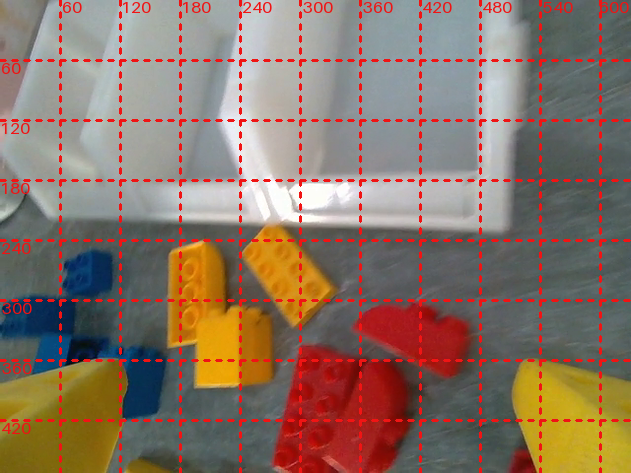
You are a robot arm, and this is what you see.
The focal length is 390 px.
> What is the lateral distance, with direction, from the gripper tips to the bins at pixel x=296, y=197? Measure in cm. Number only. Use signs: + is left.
1.3
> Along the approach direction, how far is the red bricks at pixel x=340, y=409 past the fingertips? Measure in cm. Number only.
6.3
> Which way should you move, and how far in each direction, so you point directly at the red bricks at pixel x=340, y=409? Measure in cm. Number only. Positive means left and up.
-1.0, -8.8
